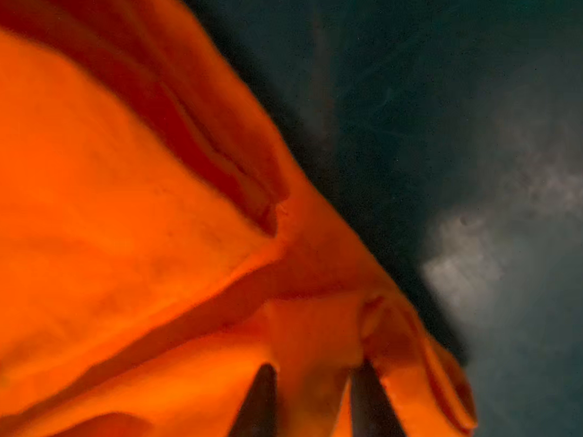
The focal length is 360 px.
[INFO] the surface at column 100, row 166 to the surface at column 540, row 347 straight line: 13 cm
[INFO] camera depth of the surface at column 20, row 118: 9 cm
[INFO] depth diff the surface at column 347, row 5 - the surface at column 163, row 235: -3 cm
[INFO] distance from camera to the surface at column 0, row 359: 15 cm
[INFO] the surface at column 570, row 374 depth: 10 cm
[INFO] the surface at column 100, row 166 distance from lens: 9 cm
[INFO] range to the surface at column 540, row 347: 10 cm
